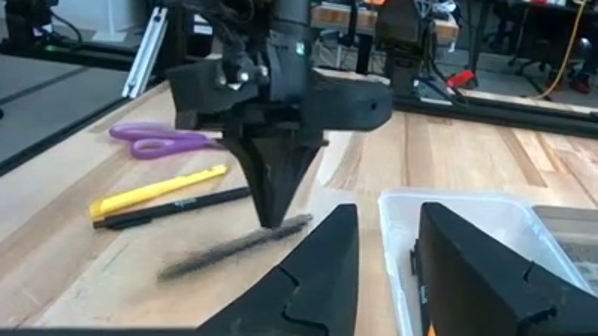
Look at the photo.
the yellow highlighter located at (111, 203) approach depth from the fingertips (metres) = 0.267
TCP lateral offset to the yellow highlighter located at (111, 203) (metres) = left: 0.214
